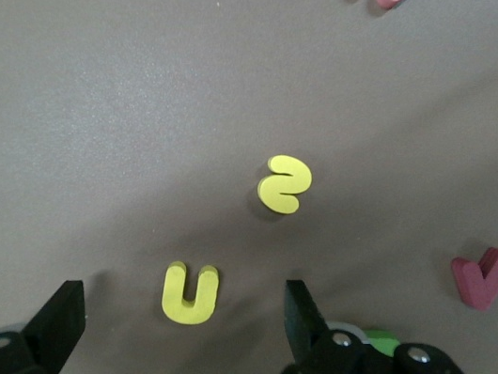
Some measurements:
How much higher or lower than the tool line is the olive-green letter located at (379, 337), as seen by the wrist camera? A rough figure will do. 2 cm down.
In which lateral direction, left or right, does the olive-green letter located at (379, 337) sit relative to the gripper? Right.
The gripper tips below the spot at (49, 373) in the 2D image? No.
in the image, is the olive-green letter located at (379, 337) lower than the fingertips Yes.
